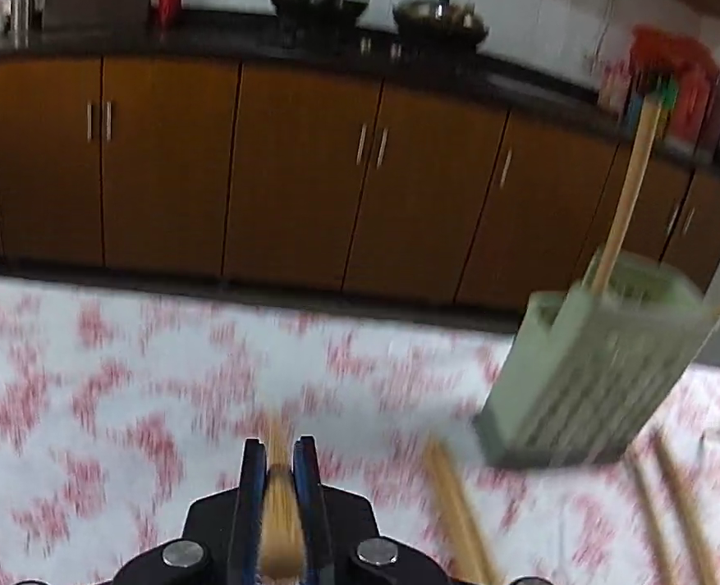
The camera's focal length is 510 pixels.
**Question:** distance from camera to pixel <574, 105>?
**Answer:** 1.70 m

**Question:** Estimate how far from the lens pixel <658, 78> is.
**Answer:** 1.73 m

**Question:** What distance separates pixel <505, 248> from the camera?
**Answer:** 1.58 m

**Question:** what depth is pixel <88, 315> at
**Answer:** 0.35 m

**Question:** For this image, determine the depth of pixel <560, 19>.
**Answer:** 1.72 m

